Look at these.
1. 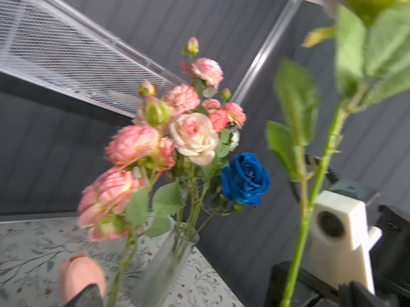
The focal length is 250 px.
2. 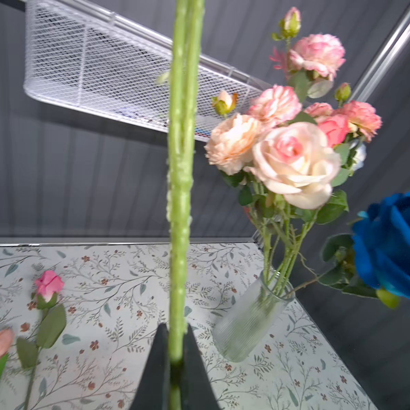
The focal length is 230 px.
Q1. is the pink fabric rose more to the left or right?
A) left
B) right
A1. B) right

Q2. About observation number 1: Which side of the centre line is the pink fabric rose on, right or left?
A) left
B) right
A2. A) left

